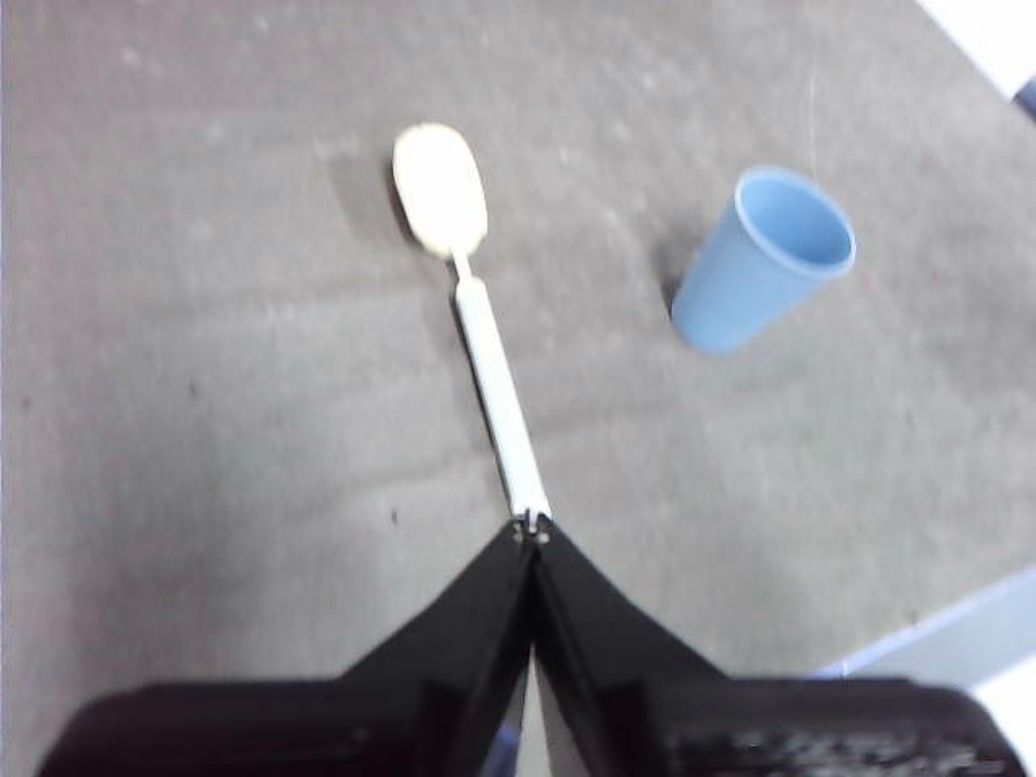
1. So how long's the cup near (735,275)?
12.4 cm
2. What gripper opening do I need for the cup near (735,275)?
7.1 cm
